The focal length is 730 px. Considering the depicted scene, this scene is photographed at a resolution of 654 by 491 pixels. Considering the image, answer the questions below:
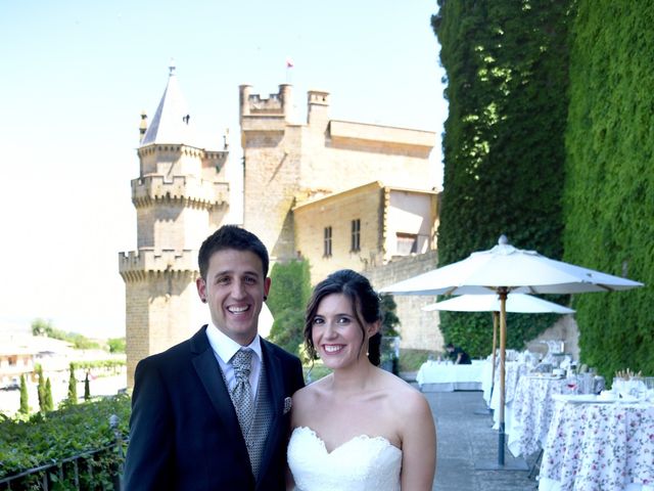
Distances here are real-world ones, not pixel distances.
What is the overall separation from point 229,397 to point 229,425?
0.08m

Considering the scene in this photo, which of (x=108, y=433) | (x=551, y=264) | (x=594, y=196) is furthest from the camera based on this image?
(x=594, y=196)

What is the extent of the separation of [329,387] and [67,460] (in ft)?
6.97

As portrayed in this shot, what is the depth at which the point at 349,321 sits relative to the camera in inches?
96.3

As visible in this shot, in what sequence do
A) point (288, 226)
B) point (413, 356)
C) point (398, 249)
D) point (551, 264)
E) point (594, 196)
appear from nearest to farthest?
point (551, 264)
point (594, 196)
point (413, 356)
point (398, 249)
point (288, 226)

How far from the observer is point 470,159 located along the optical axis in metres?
17.0

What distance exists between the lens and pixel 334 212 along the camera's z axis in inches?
1329

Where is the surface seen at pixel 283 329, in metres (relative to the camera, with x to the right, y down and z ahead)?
(-1.88, 3.65, 31.75)

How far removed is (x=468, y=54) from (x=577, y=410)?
13.3 meters

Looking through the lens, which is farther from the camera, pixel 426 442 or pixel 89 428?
pixel 89 428

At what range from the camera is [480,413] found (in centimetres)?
1127

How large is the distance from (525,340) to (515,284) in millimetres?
10244

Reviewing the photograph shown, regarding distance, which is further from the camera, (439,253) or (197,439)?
(439,253)

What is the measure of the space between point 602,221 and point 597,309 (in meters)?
1.47

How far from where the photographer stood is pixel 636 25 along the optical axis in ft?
34.6

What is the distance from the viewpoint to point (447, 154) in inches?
720

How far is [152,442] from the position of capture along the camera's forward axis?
2027 mm

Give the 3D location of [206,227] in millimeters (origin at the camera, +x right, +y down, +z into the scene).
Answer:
(-6863, -1022, 41969)

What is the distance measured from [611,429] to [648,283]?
4940 millimetres

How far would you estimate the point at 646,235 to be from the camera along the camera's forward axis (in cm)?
988

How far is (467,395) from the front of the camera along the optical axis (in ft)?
46.5

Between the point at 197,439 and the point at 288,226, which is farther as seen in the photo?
the point at 288,226

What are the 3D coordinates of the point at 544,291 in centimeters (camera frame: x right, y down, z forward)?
(244, 51, 825)
